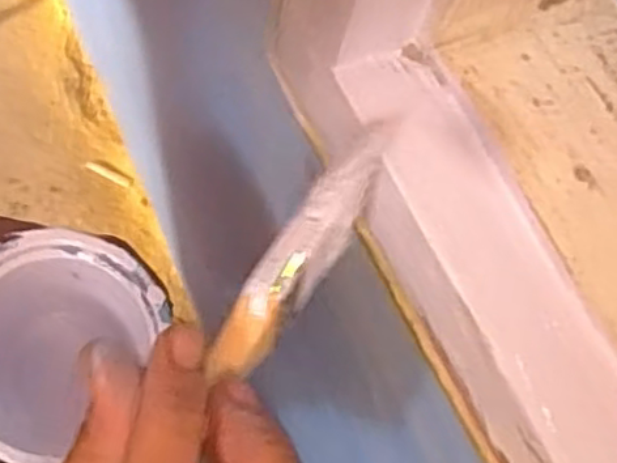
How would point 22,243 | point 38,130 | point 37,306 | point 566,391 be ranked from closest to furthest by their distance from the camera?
point 566,391, point 22,243, point 37,306, point 38,130

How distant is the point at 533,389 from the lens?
0.872 feet

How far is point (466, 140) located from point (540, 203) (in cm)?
3.1

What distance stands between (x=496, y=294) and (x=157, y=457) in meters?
0.119

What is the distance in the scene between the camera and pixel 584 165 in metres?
0.290

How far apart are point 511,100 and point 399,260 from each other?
2.58 inches

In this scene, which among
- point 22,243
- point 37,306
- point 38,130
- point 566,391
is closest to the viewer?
point 566,391

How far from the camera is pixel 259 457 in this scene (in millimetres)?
222

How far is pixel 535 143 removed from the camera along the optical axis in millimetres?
290

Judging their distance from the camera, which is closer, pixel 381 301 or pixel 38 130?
pixel 381 301

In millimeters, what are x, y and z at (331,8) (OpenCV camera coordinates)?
(7, -76, 290)

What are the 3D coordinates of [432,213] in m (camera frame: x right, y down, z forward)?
(0.039, -0.006, 0.286)

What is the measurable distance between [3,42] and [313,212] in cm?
74.9

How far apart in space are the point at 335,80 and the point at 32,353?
0.214 metres

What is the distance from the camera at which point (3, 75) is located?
0.886 meters

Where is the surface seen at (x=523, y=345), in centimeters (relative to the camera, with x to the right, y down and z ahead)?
(6.2, 3.3, 26.9)

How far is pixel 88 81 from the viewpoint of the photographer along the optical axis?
89.3 centimetres

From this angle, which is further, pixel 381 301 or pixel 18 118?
pixel 18 118

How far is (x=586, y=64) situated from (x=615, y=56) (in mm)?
11

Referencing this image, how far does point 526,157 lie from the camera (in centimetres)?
28.8

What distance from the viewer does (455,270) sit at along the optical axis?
0.279 m

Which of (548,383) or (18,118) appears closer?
(548,383)

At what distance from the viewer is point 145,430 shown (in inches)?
8.51
